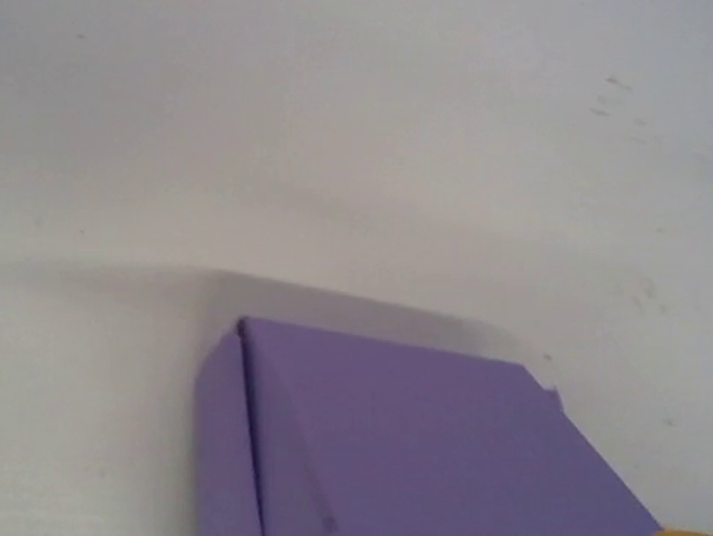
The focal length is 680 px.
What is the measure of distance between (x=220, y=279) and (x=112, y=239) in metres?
0.05

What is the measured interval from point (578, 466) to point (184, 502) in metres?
0.15

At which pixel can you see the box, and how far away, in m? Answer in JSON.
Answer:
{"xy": [414, 507], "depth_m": 0.208}

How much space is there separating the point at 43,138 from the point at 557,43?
0.31 metres

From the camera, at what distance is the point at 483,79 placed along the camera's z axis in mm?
392

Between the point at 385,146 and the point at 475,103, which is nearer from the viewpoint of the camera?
the point at 385,146

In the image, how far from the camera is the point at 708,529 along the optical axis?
0.41 m

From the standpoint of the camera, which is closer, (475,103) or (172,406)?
(172,406)

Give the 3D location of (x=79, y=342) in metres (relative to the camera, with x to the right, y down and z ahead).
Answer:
(-0.104, 0.028, 0.244)

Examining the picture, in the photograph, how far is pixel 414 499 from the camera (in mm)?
210

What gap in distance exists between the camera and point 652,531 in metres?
0.25

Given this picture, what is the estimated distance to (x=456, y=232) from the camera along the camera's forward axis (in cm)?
35.7

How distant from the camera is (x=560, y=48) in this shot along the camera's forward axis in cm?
43.5

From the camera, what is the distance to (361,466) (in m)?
0.21

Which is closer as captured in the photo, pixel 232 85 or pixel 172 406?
pixel 172 406

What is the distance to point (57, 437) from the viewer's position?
0.23 m

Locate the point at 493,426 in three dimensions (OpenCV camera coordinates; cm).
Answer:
(5.3, 6.2, 26.4)

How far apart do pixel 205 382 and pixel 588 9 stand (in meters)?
0.35
